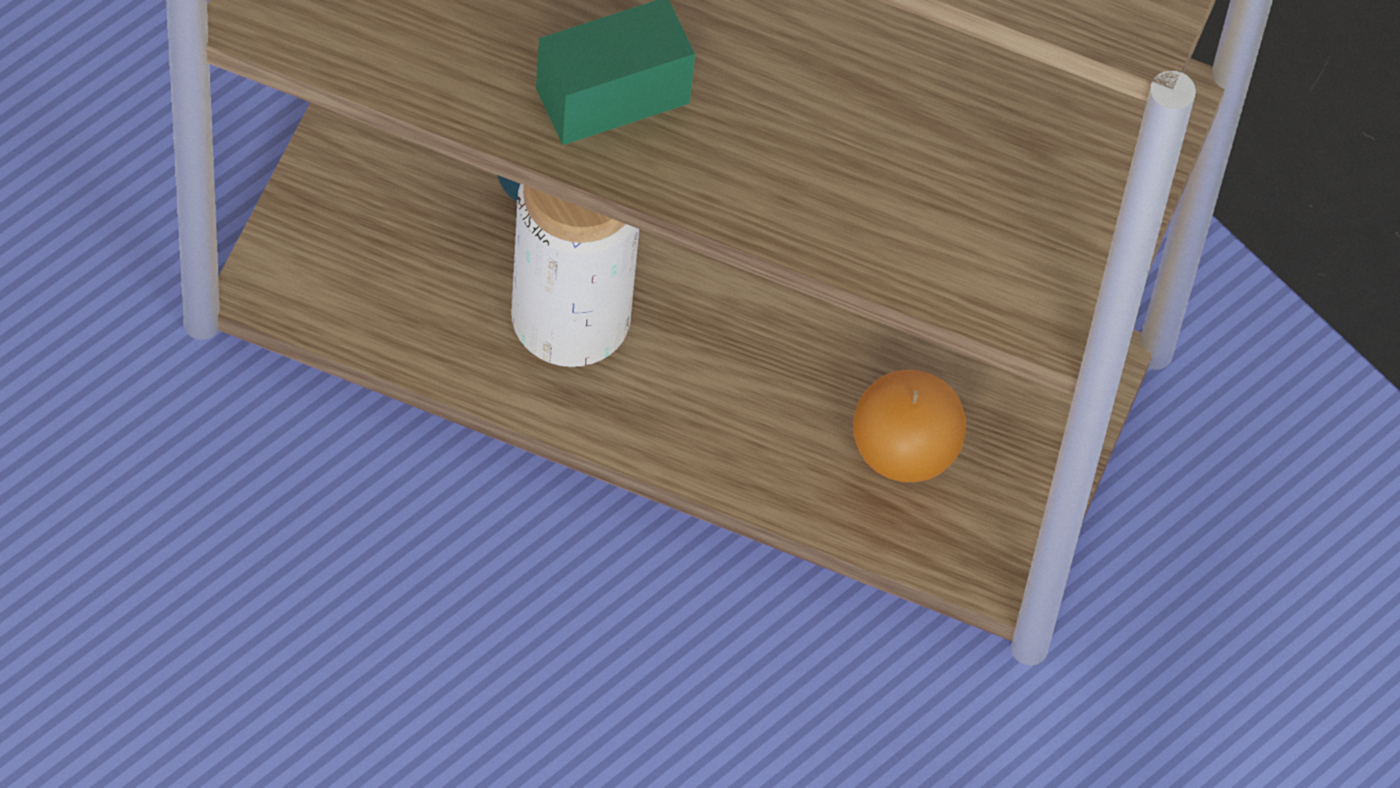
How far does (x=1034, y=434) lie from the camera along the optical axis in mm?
2947

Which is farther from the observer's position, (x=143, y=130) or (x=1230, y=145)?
(x=143, y=130)

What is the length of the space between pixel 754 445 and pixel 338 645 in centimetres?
25.1

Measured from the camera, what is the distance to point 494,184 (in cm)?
300.2

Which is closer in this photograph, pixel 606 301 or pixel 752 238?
pixel 752 238

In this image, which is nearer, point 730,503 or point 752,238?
point 752,238

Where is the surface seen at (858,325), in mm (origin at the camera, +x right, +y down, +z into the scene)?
(87, -38, 2973)

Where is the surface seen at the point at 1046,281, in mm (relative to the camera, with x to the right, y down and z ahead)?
(171, -56, 2672)

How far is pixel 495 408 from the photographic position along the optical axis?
2936mm

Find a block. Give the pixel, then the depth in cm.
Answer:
[614, 70], 266.0 cm

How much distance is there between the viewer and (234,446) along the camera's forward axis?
2934 mm

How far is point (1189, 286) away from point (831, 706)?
29.8cm

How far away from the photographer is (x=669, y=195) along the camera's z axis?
268.3 centimetres

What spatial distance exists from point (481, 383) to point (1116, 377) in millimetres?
455

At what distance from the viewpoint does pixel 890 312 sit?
2663 mm

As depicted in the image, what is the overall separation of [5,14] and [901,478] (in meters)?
0.584

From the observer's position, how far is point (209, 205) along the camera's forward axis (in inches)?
111.92

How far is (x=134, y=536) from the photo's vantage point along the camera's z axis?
290.5cm
